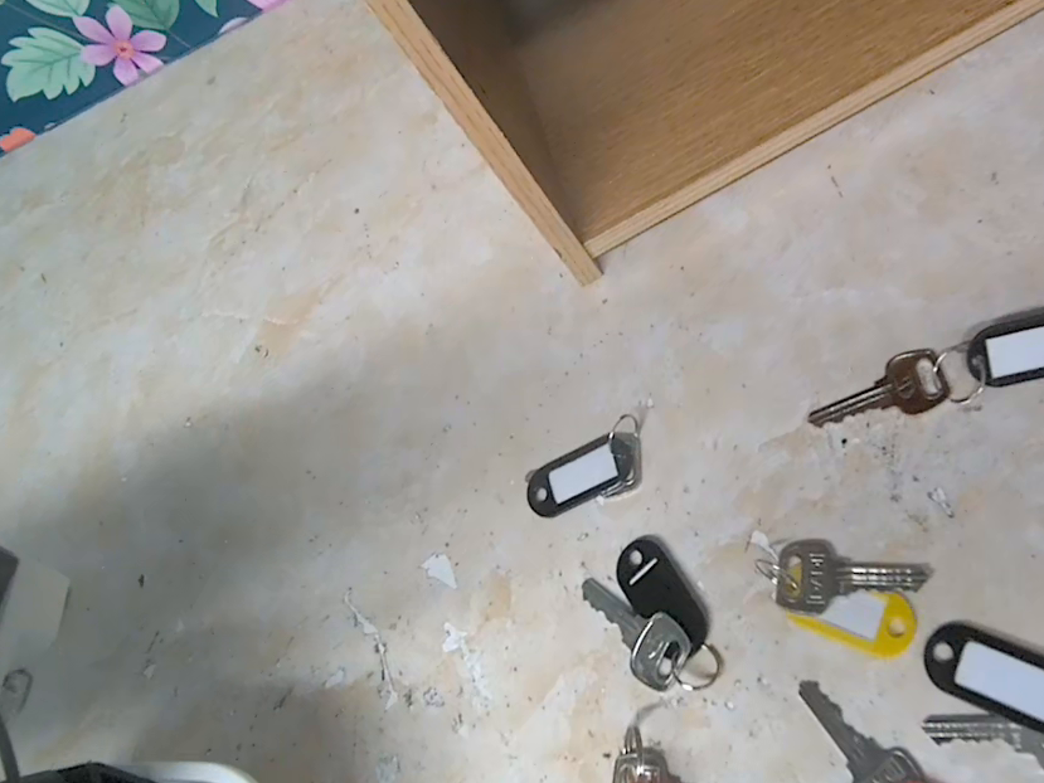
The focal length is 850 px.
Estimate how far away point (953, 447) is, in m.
0.31
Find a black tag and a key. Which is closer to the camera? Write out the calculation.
Black tag: pixel (989, 671), depth ≈ 27.6 cm
Key: pixel (812, 572), depth ≈ 31.0 cm
Depths: 27.6 < 31.0
Answer: black tag
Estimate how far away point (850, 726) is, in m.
0.29
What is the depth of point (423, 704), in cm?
34.9
